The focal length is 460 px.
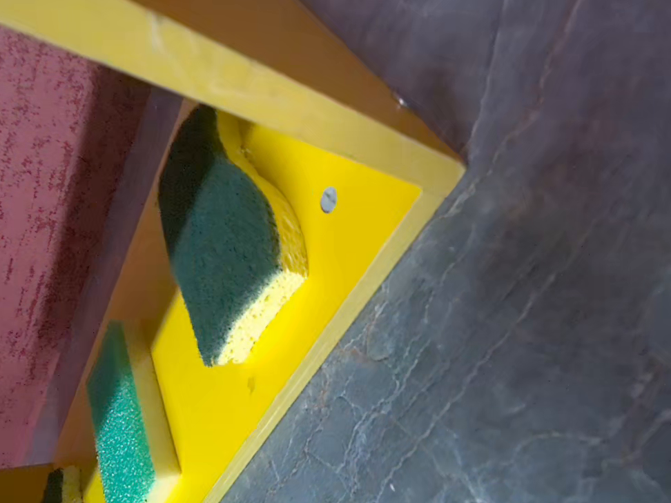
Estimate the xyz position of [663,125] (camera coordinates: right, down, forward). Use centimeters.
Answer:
(8.0, -2.8, 12.2)

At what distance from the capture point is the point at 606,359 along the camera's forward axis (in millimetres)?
121

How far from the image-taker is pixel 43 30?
0.265ft

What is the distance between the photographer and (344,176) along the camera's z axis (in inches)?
7.33

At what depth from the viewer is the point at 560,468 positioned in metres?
0.125

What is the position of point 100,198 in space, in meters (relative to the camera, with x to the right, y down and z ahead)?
(-0.239, -0.049, 0.468)

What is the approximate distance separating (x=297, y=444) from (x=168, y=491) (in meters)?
0.111

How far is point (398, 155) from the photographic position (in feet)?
0.460

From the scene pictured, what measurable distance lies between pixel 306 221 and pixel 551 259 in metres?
0.099

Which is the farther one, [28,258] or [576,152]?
[28,258]

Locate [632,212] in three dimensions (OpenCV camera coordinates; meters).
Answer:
(0.075, -0.009, 0.123)

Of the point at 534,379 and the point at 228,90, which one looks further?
the point at 534,379

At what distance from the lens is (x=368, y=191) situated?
0.175 meters

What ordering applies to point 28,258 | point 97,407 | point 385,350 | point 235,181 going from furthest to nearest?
point 28,258
point 97,407
point 235,181
point 385,350

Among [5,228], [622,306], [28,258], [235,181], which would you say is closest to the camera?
[622,306]

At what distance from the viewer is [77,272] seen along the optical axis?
51.5 centimetres

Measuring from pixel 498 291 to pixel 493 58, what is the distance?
0.071 metres

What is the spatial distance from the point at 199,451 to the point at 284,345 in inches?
3.66

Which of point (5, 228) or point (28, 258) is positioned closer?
point (5, 228)

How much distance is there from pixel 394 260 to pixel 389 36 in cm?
8.6

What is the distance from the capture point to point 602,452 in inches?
4.66

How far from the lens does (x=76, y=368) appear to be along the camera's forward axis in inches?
18.85

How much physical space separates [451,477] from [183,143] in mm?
193
